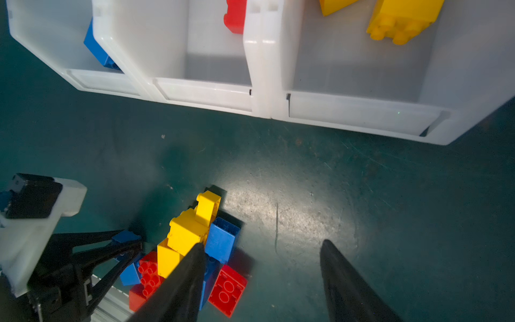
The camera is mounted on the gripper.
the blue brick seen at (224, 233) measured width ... 3.3 centimeters
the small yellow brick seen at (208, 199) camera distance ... 20.1 centimeters
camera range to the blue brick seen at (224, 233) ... 20.0 centimeters
